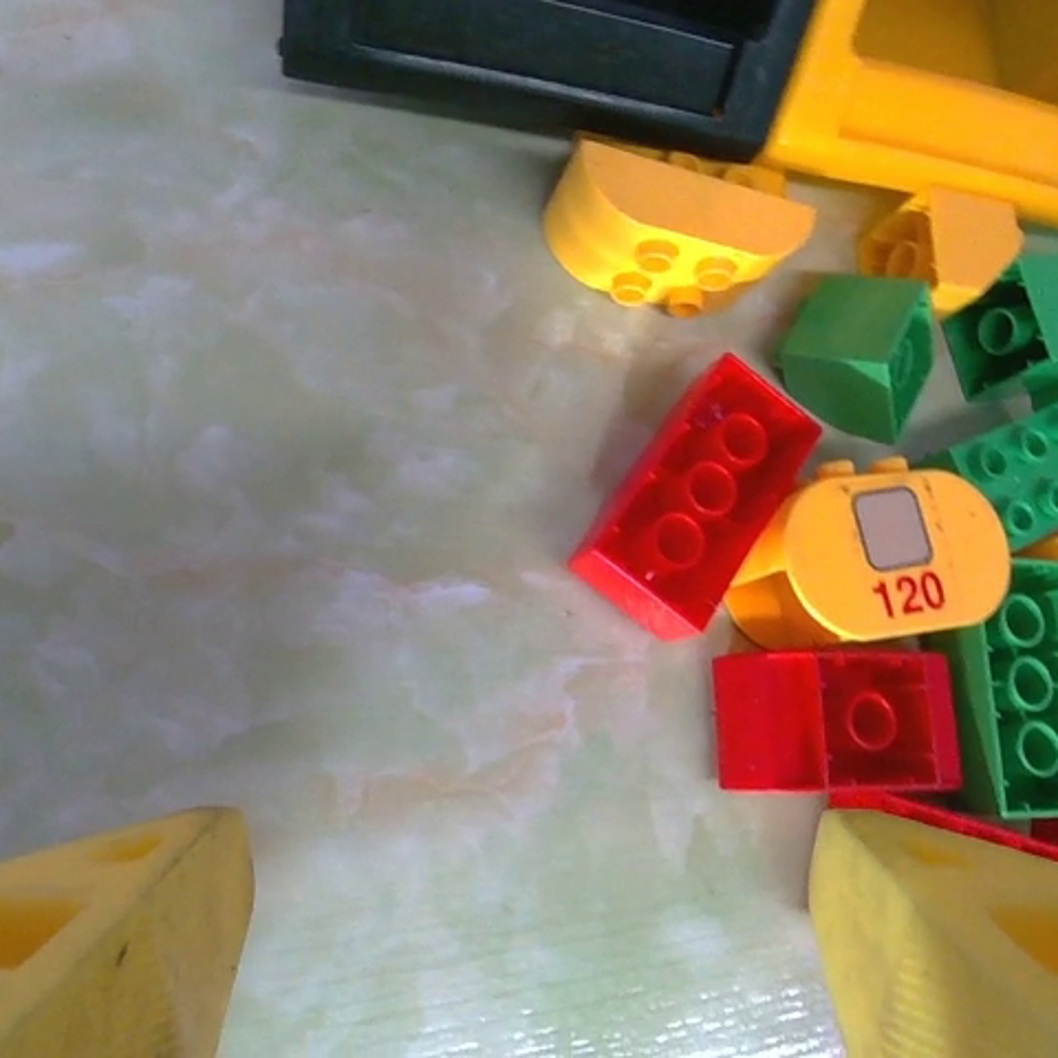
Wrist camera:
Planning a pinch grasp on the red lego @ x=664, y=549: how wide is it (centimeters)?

3.2 cm.

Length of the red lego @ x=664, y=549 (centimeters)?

6.7 cm.

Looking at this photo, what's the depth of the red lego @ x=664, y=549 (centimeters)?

19.8 cm.

